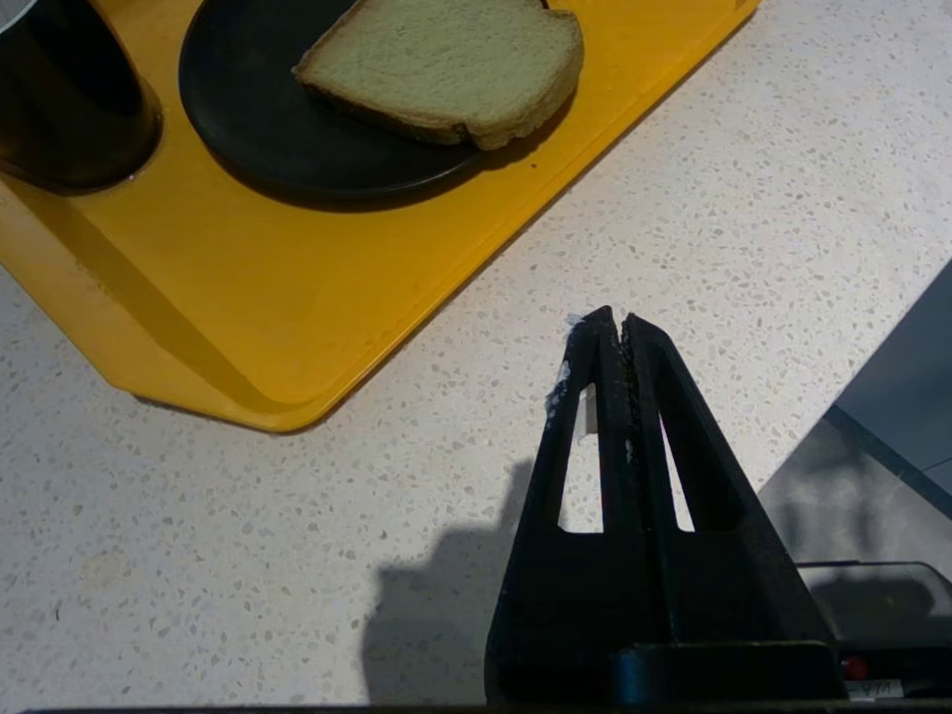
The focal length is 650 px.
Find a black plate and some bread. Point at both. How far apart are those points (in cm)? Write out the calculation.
Black plate: pixel (309, 155), depth ~ 33.6 cm
Bread: pixel (448, 64), depth ~ 34.3 cm
Difference across the image ~ 8.6 cm
Depth difference = 34.3 - 33.6 = 0.7 cm
Distance = sqrt(difference across the image**2 + depth difference**2) = sqrt(8.6**2 + 0.7**2) = 8.6 cm
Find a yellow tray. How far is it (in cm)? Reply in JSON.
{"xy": [233, 298], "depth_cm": 32.3}
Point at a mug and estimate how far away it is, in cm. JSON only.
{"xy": [28, 79], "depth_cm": 28.6}
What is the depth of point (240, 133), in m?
0.34
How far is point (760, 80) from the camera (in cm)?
37.6
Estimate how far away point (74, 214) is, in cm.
33.8
